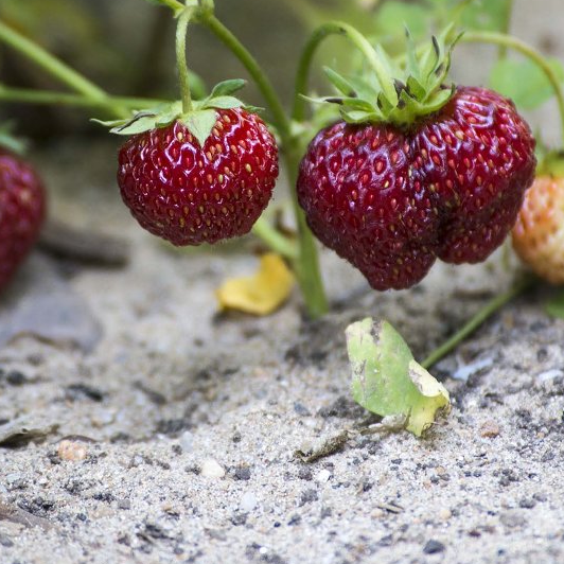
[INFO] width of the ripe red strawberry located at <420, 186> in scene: 3.7 cm
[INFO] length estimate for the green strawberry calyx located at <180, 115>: 2.3 cm
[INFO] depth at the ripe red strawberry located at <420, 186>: 26.7 cm
